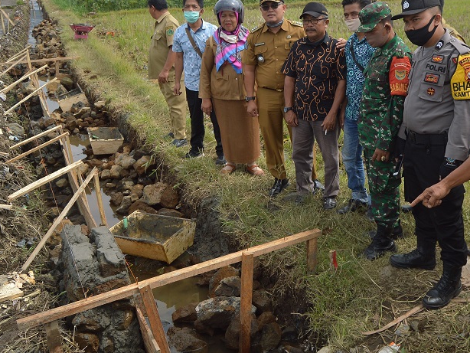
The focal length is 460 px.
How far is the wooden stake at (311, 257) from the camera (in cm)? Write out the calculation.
Opposite edges: (311, 238), (312, 272)
Actual size ≈ 26.7 cm
Size in the image = √((312 − 311)² + (272 − 238)²) = 34 px
Depth = focal length × actual size / size in the image = 460 × 26.7 / 34 = 361.2 cm
